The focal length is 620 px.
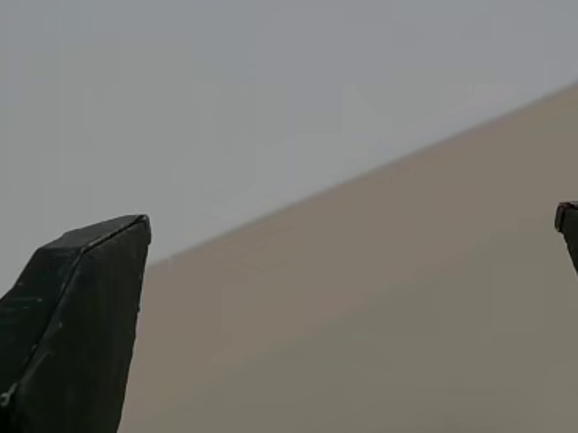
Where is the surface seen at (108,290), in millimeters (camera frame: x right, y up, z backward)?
(-24, -10, -84)

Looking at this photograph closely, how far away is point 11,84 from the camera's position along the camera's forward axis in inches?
18.69

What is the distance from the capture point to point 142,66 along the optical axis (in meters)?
0.51

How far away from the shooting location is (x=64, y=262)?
75 mm

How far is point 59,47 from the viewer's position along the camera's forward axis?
1.570 feet

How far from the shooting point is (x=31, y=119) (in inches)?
19.27

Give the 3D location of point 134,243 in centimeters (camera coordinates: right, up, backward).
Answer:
(-2.4, -0.4, -9.9)

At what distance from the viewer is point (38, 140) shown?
497 mm

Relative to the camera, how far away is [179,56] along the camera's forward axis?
0.52m

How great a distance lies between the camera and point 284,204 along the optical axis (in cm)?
60.4

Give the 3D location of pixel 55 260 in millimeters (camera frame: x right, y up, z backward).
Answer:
(-28, -5, -76)

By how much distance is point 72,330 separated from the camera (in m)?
0.07
